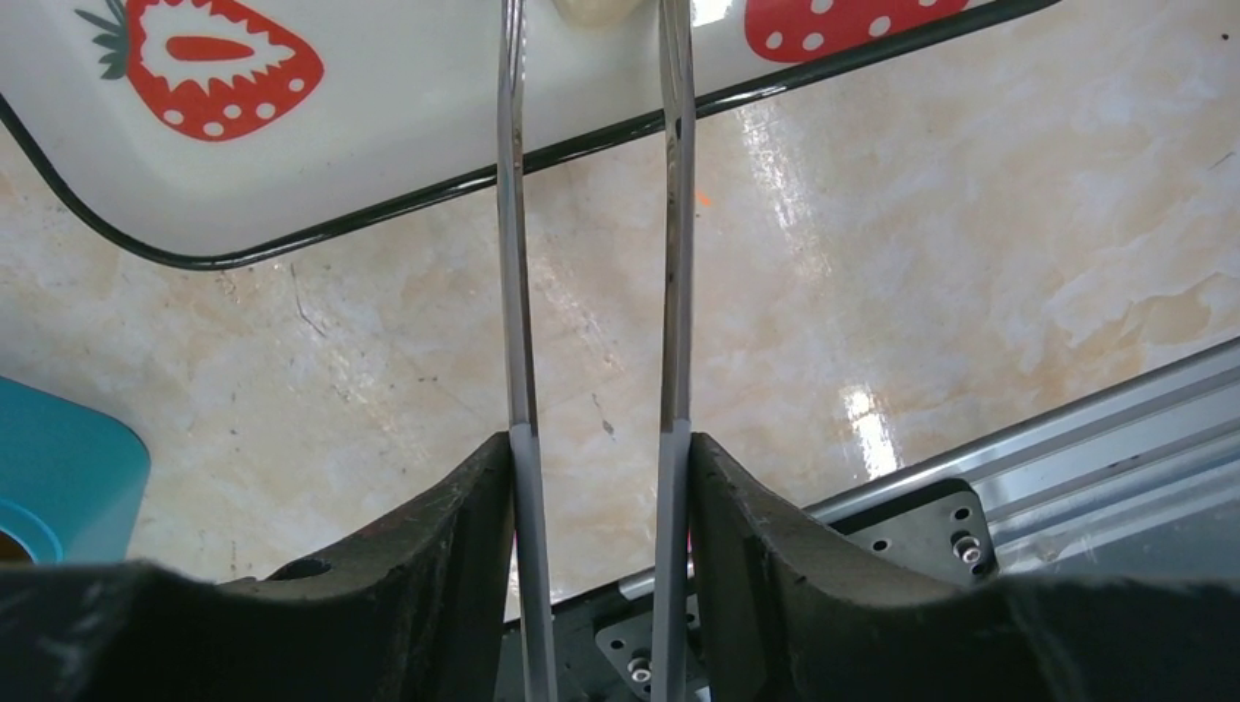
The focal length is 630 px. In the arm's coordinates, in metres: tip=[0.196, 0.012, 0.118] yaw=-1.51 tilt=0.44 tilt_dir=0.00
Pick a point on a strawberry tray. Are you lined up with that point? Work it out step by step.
Strawberry tray: pixel (234, 127)
Spot straight below the gripper: (600, 292)
Gap right in the image ~ -0.123 m
Gap up in the image ~ 0.061 m
Image right, in the arm's axes = (cos(yaw), sin(yaw)) = (cos(-1.51), sin(-1.51)) = (0.061, -0.998)
Image up, in the arm's axes = (-sin(yaw), cos(yaw)) = (0.998, 0.061)
Move = gap right * image right + gap up * image up = -0.123 * (0.061, -0.998) + 0.061 * (0.998, 0.061) = (0.053, 0.126) m
New position = tip + move = (0.196, 0.012) + (0.053, 0.126) = (0.249, 0.138) m
Length of the move = sqrt(0.053**2 + 0.126**2) = 0.137 m
Lined up (within 0.02 m)? 0.137 >= 0.02, so no
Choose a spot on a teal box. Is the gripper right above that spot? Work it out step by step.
Teal box: pixel (75, 461)
Spot straight below the gripper: (600, 292)
Gap right in the image ~ -0.202 m
Gap up in the image ~ -0.059 m
Image right, in the arm's axes = (cos(yaw), sin(yaw)) = (cos(-1.51), sin(-1.51)) = (0.061, -0.998)
Image up, in the arm's axes = (-sin(yaw), cos(yaw)) = (0.998, 0.061)
Move = gap right * image right + gap up * image up = -0.202 * (0.061, -0.998) + (-0.059) * (0.998, 0.061) = (-0.071, 0.198) m
New position = tip + move = (0.196, 0.012) + (-0.071, 0.198) = (0.125, 0.210) m
Length of the move = sqrt((-0.071)**2 + 0.198**2) = 0.210 m
Lined up (within 0.02 m)? 0.210 >= 0.02, so no
